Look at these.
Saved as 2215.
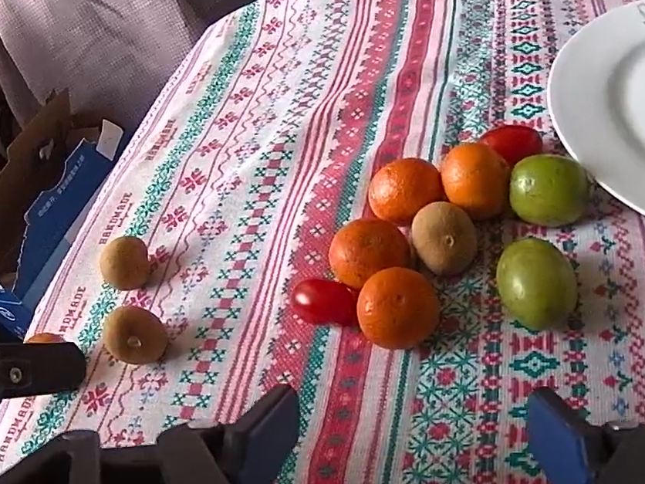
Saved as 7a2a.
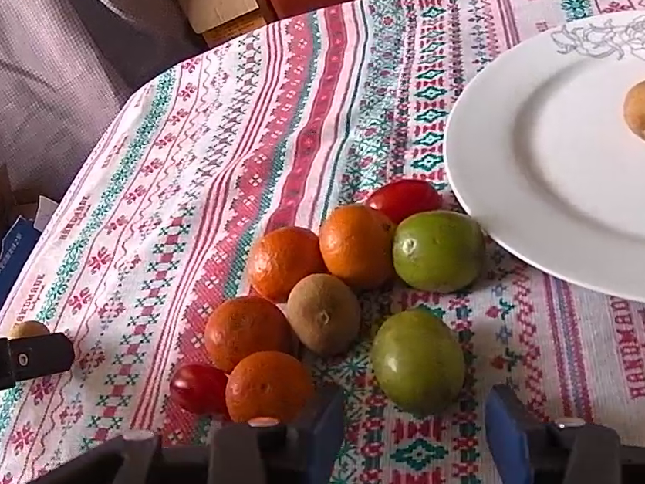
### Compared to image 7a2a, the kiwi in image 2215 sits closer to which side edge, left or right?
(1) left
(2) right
(2)

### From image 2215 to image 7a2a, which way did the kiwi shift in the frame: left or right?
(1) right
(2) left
(2)

